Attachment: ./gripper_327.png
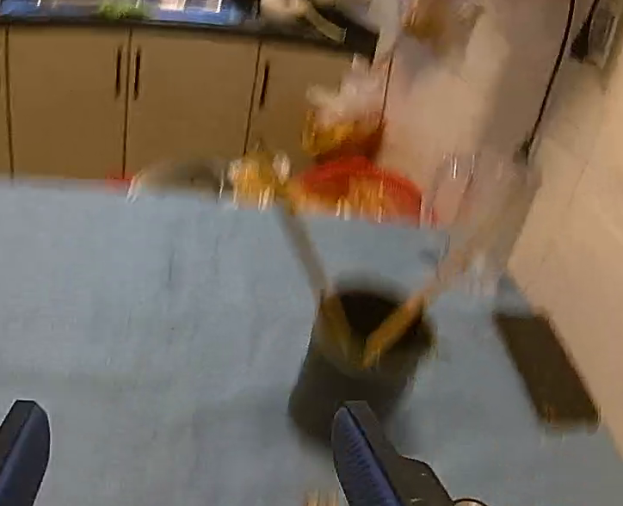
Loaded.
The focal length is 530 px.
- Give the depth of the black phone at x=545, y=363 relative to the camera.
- Somewhere near 50.0cm.
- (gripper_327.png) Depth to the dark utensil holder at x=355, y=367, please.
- Its depth is about 31.2cm.
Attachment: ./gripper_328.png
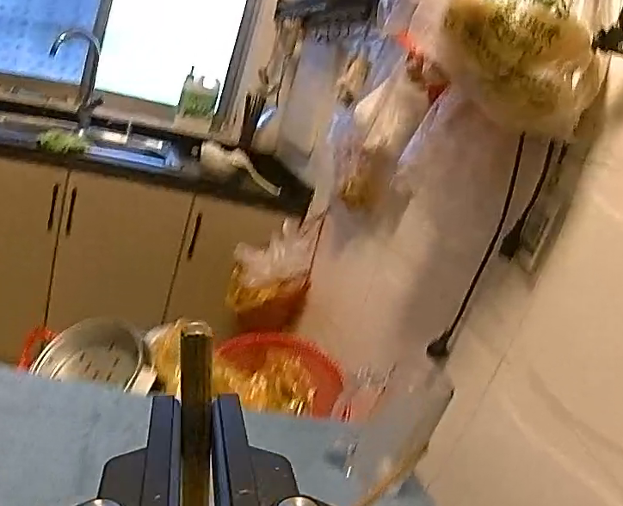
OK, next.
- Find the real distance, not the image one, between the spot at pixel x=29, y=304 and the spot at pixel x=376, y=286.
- That's roughly 104.3cm.
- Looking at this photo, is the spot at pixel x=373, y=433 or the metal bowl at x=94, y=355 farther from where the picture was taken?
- Probably the metal bowl at x=94, y=355.
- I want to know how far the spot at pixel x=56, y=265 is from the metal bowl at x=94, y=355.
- Approximately 61.4cm.
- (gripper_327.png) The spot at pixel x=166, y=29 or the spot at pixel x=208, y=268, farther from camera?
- The spot at pixel x=166, y=29 is further away.
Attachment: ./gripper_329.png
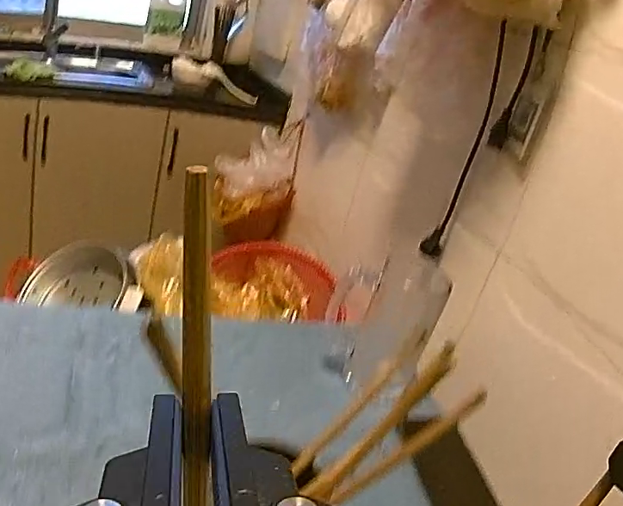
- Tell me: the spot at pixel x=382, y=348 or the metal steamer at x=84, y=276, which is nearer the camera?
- The spot at pixel x=382, y=348, I think.
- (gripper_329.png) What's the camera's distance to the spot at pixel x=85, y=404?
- Estimated at 44.0cm.
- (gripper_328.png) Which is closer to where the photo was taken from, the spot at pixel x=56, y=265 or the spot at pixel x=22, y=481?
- Pretty sure it's the spot at pixel x=22, y=481.
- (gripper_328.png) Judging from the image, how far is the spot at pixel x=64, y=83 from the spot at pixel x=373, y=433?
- Close to 183.1cm.
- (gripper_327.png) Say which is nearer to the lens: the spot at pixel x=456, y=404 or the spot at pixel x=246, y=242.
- The spot at pixel x=456, y=404 is the nearer one.
